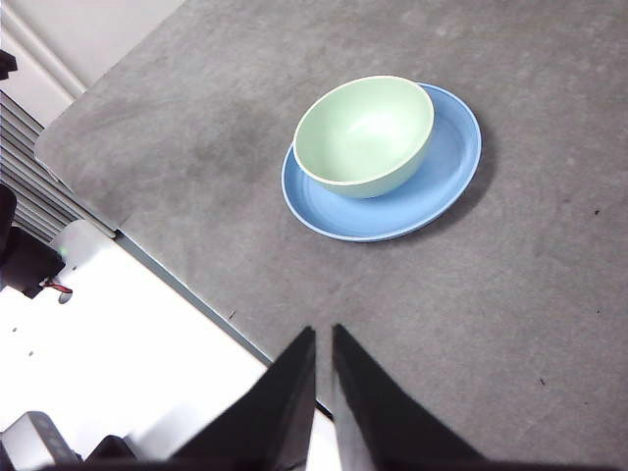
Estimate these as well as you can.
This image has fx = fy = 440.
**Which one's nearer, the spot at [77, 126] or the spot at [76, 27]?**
the spot at [77, 126]

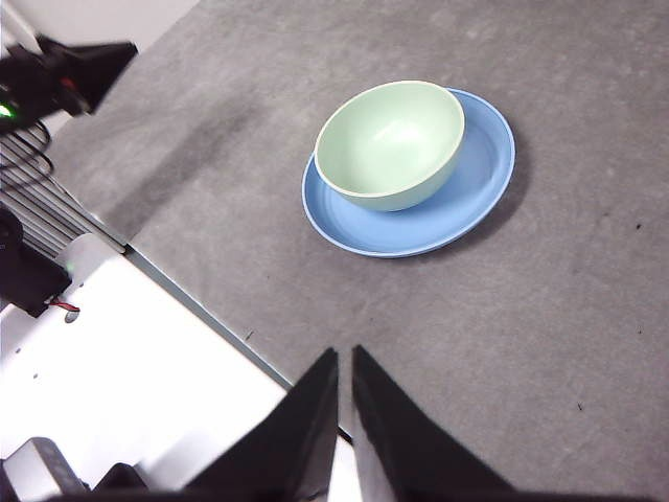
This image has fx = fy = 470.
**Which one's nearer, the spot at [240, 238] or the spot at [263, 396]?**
the spot at [263, 396]

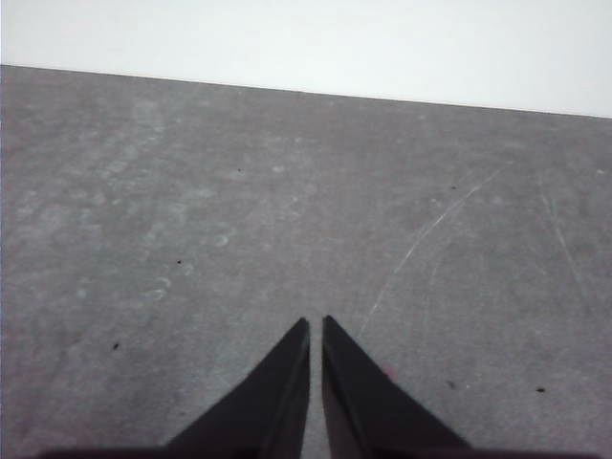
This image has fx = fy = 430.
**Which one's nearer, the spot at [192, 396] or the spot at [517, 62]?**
the spot at [192, 396]

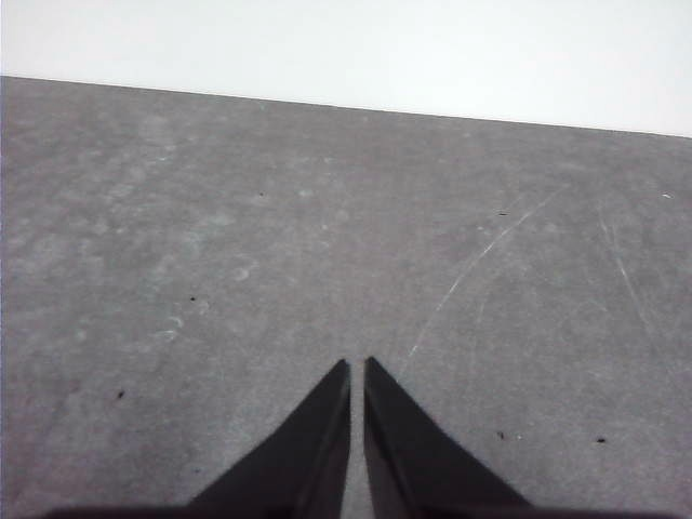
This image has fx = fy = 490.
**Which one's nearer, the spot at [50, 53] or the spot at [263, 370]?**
the spot at [263, 370]

